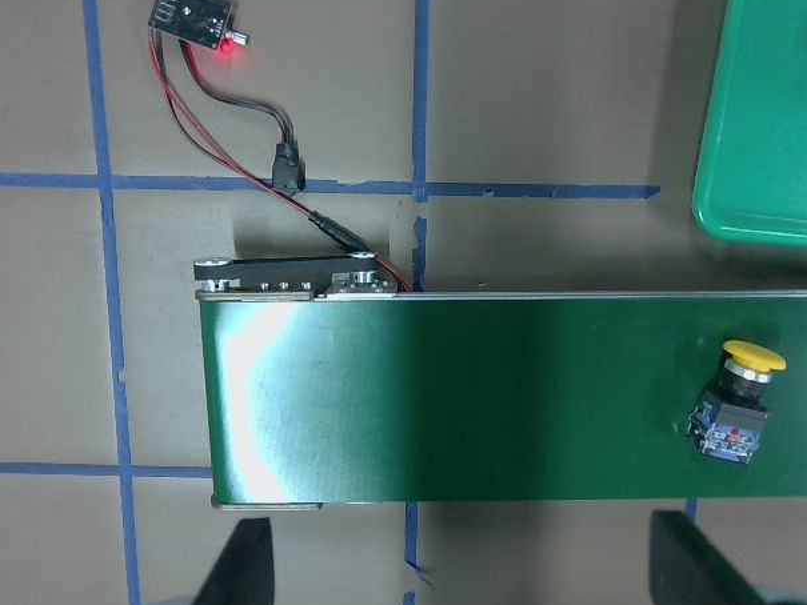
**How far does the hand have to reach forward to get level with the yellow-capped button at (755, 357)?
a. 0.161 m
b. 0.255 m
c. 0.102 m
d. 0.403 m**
b

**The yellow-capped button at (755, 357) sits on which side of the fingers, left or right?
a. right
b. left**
a

